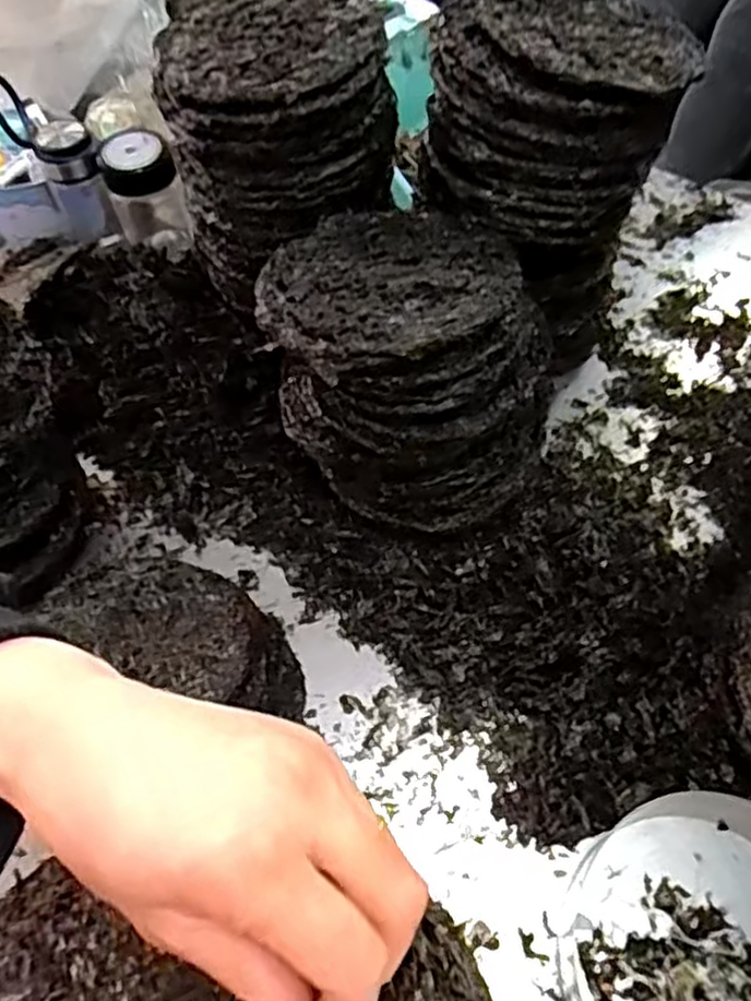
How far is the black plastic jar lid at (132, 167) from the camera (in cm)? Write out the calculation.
Endpoints: (97, 162), (174, 162)
Physical size ≈ 8.0 cm
Apparent size = 174 − 97 = 77 px
Focal length ≈ 760 px
Depth = focal length × physical size ÷ apparent size = 760 × 8.0 ÷ 77 = 79.0 cm
